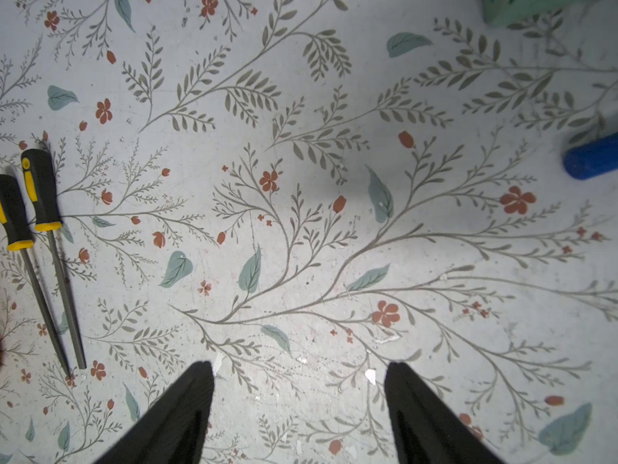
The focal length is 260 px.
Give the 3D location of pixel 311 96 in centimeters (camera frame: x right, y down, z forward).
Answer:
(0.1, -8.0, 16.2)

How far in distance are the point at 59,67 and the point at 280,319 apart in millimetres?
263

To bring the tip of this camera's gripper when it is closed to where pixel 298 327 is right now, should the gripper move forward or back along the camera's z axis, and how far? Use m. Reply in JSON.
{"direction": "forward", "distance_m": 0.082}

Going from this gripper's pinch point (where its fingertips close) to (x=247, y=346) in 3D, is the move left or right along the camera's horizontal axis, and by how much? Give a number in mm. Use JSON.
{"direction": "left", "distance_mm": 43}

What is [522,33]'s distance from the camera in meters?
0.135

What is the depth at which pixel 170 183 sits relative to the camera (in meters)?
0.190

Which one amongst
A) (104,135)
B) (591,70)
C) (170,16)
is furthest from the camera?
(104,135)

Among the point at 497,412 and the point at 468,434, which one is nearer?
the point at 468,434

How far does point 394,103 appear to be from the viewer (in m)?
0.152

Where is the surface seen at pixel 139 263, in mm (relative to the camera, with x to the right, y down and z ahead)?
(-136, 23, 204)

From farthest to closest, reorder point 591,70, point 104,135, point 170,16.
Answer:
point 104,135 → point 170,16 → point 591,70

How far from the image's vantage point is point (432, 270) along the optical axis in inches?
6.13

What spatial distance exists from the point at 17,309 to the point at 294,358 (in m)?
0.277

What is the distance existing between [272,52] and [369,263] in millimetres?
140

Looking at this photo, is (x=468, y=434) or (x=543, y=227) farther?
(x=543, y=227)

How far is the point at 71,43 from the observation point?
0.658 feet

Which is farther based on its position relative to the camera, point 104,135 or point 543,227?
point 104,135

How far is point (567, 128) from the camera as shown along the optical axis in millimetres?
134

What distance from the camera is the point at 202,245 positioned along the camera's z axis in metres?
0.189

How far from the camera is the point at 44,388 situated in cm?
24.3

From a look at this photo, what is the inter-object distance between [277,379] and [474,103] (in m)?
0.203

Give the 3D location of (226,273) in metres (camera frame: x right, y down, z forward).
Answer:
(-0.060, 0.028, 0.186)

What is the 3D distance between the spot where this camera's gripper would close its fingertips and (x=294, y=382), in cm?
10.0

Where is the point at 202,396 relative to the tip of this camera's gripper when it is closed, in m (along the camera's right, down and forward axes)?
(-0.034, 0.002, -0.009)

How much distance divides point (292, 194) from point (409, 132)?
7.8cm

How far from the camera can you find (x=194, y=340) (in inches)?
7.81

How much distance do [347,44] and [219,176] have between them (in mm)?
113
